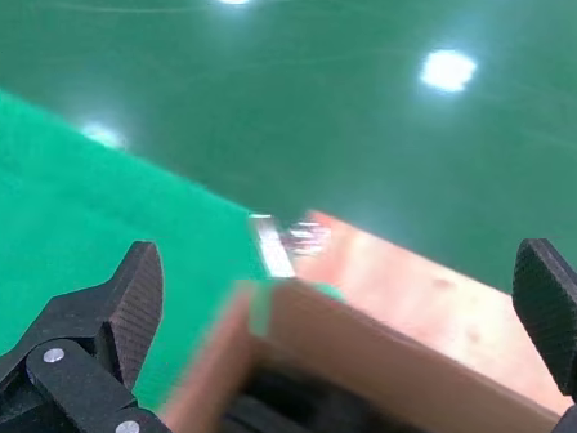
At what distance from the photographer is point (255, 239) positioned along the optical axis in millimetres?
505

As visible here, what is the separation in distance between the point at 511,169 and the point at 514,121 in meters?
0.055

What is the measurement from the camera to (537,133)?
55.5 centimetres

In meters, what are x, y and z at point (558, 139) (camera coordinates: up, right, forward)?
(0.077, 0.270, 0.553)

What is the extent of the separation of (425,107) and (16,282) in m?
0.413

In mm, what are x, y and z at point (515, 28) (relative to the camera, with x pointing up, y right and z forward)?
(204, 248, 605)

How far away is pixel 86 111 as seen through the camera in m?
0.549

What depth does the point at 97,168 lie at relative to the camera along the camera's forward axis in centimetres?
52.6

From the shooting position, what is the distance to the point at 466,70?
581mm

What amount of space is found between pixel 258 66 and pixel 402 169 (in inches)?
7.11

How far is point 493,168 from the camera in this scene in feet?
1.767

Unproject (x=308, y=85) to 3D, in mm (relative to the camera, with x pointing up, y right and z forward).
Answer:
(132, 20, 567)

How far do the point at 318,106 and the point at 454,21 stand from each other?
0.187m

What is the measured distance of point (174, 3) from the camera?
603 millimetres

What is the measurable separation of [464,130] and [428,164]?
0.055 m

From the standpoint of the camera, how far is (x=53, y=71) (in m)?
0.565

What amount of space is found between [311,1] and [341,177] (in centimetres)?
21.3

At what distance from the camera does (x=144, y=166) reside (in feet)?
1.731
